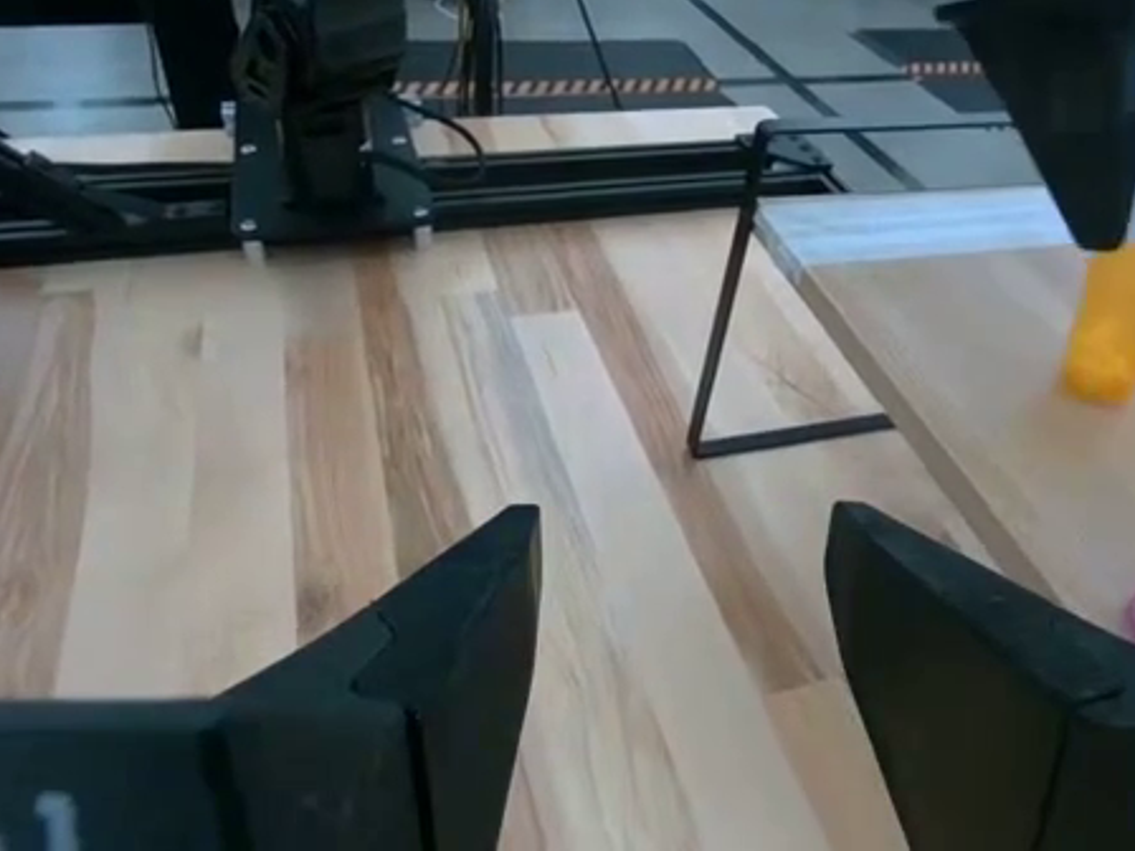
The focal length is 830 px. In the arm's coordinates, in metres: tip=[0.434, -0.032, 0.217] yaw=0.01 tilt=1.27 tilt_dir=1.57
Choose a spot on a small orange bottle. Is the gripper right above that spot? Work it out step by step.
Small orange bottle: pixel (1126, 320)
Spot straight below the gripper: below the picture
Error right in the picture ≈ 0.142 m
Error up in the picture ≈ 0.131 m
Picture right, in the arm's axes = (cos(yaw), sin(yaw)) = (cos(0.01), sin(0.01)) = (1.000, 0.010)
Picture up, in the arm's axes = (-sin(yaw), cos(yaw)) = (-0.010, 1.000)
Move = error right * picture right + error up * picture up = 0.142 * (1.000, 0.010) + 0.131 * (-0.010, 1.000) = (0.141, 0.132) m
Target = tip + move = (0.434, -0.032) + (0.141, 0.132) = (0.575, 0.100) m
Length of the move = sqrt(0.141^2 + 0.132^2) = 0.193 m
Lined up (within 0.02 m)? 0.193 >= 0.02, so no
